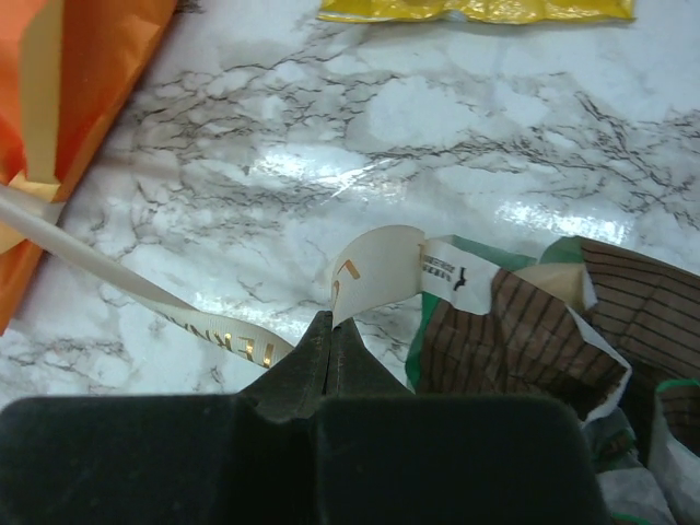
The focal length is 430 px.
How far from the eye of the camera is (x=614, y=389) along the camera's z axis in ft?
0.394

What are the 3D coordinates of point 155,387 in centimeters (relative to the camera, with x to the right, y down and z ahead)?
(-15.4, 9.6, 33.4)

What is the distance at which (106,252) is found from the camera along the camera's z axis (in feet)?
1.110

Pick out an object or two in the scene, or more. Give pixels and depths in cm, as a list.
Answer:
- green-and-brown packet (525, 339): 12.9 cm

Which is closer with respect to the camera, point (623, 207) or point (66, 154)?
point (623, 207)

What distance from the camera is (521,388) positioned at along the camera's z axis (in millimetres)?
134

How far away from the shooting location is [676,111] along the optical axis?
0.231 metres

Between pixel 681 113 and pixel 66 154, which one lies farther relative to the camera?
pixel 66 154

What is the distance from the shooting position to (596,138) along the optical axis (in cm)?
24.2

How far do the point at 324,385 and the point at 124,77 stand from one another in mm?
305

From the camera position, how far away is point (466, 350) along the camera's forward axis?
0.145 metres

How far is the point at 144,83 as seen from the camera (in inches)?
12.56

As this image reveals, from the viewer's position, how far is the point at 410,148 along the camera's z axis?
0.886ft

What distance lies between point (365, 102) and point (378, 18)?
0.048m

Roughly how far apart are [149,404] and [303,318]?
26.5cm

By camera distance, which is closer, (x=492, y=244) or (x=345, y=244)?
(x=492, y=244)

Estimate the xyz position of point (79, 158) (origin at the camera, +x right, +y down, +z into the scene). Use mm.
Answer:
(-203, -79, 314)

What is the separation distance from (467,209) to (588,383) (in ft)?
0.507
